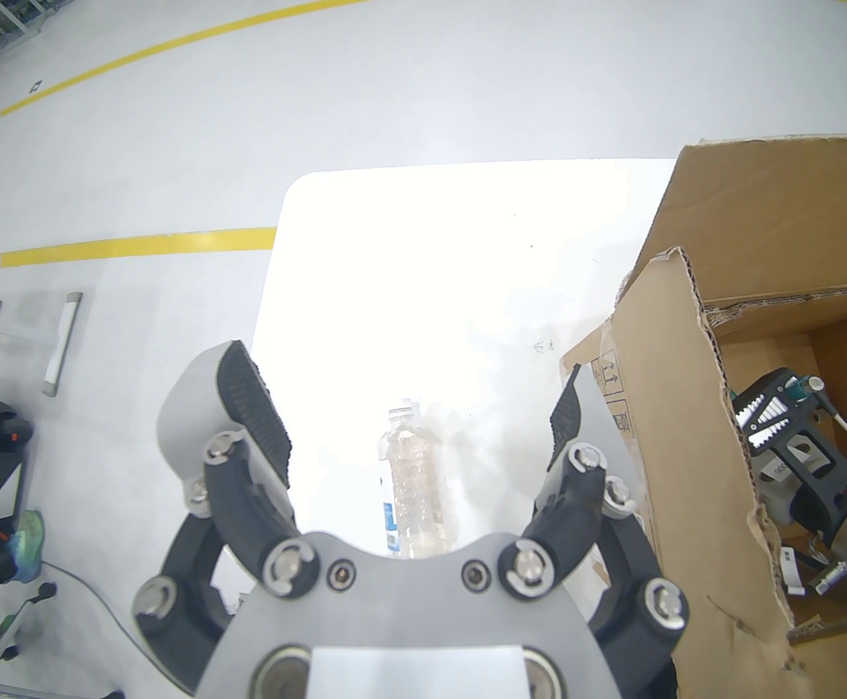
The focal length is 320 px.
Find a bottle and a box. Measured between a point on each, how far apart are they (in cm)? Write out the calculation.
Bottle: at (407, 445), depth ≈ 39.3 cm
Box: at (751, 219), depth ≈ 18.4 cm
Difference in the image plane ≈ 30.0 cm
Depth difference = 39.3 - 18.4 = 20.9 cm
Total distance = √(difference in the image plane² + depth difference²) = √(30.0² + 20.9²) = 36.6 cm
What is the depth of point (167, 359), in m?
1.204
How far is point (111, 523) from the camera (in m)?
1.091
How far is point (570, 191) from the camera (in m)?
0.430
